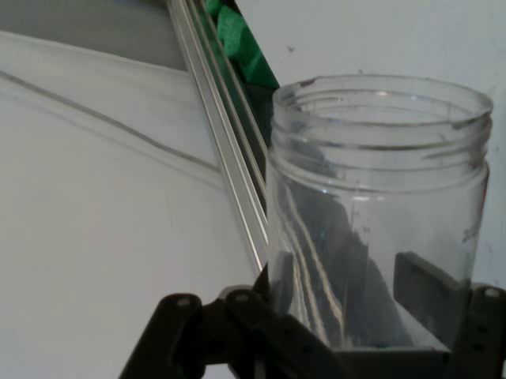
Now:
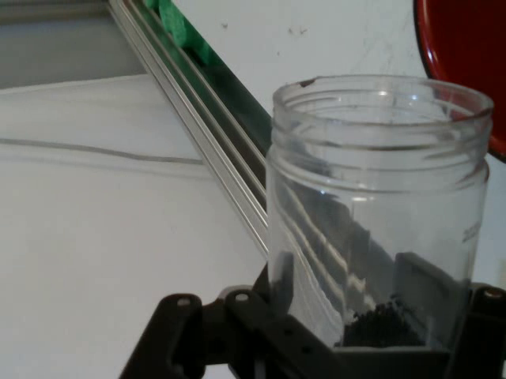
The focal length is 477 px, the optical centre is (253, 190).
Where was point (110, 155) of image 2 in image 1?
[131, 135]
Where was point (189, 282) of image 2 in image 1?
[176, 279]
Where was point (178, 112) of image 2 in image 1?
[208, 116]
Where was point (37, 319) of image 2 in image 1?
[19, 269]
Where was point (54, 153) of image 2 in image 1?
[79, 116]
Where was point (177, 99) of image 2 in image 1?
[212, 103]
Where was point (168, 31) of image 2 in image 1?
[219, 39]
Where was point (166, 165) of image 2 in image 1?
[182, 161]
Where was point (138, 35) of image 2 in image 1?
[191, 33]
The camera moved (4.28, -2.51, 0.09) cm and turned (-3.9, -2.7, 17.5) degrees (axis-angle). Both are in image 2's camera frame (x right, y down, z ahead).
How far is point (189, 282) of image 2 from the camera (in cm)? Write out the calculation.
Same point in image 1: (176, 279)
Lens distortion: small
With the camera's turn undone = (176, 279) rotated by (3.9, 2.7, -17.5) degrees = (224, 261)
Shift in x = 224 - 189 = 35 px
Pixels from centre = 224 - 253 = -29 px
Depth = (focal length * move right - pixels from centre * move ahead) / shift = (477 * 4.28 - (-29) * 0.09) / 35 = (2041.56 - (-2.61)) / 35 = 2044.17 / 35 = 58.4 cm
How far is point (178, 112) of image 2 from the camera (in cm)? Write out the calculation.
Same point in image 1: (208, 116)
Lens distortion: small
With the camera's turn undone = (208, 116) rotated by (3.9, 2.7, -17.5) degrees = (205, 97)
Shift in x = 205 - 178 = 27 px
Pixels from centre = 205 - 253 = -48 px
Depth = (focal length * move right - pixels from centre * move ahead) / shift = (477 * 4.28 - (-48) * 0.09) / 27 = (2041.56 - (-4.32)) / 27 = 2045.88 / 27 = 75.8 cm
